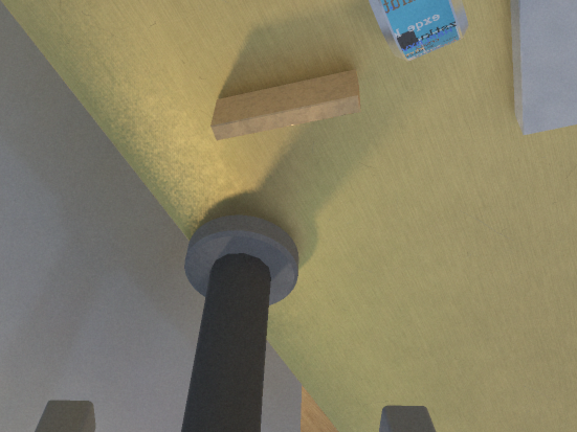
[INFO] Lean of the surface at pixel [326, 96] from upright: 1°
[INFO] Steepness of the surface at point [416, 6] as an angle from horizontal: 6°
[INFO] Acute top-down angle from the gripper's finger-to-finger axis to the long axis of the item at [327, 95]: 18°
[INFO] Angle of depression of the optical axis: 49°
